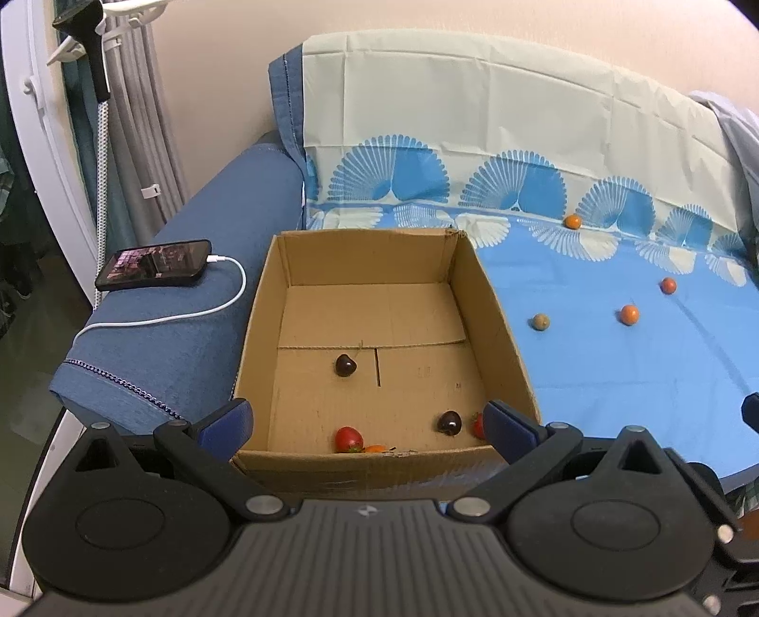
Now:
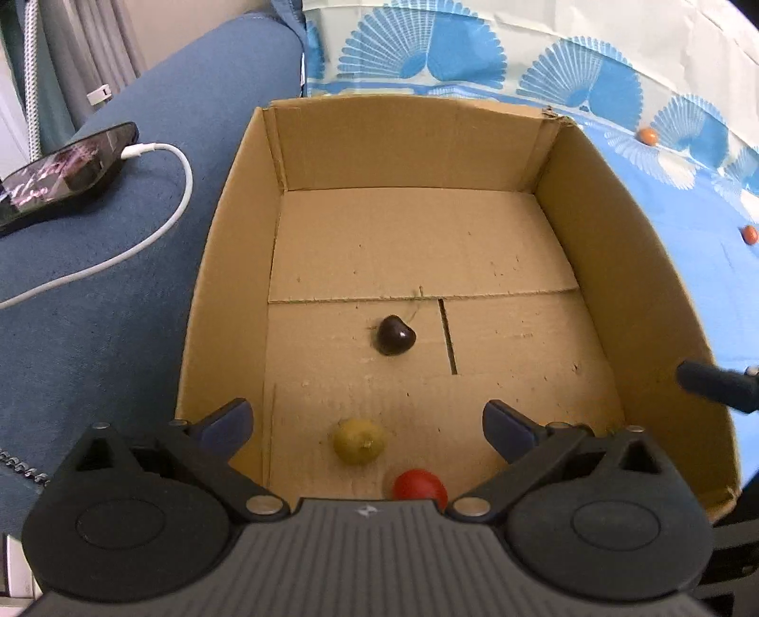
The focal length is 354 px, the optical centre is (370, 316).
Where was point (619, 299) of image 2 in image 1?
[485, 342]
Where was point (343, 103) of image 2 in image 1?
[324, 234]
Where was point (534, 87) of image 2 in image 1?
[472, 198]
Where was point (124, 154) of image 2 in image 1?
[208, 260]
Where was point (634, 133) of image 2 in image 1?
[560, 221]
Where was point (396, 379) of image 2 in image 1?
[345, 388]
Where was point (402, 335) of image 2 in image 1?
[348, 364]
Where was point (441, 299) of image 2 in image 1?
[376, 348]
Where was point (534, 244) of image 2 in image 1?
[441, 316]
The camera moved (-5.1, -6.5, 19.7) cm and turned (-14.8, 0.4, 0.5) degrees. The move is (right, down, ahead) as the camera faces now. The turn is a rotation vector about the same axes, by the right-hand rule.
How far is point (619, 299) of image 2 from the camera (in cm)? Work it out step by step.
In image 1: (485, 342)
Lens distortion: too large to triangulate
Depth ≈ 22.0 cm
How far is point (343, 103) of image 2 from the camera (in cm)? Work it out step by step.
In image 1: (324, 234)
Lens distortion: too large to triangulate
Depth ≈ 24.7 cm
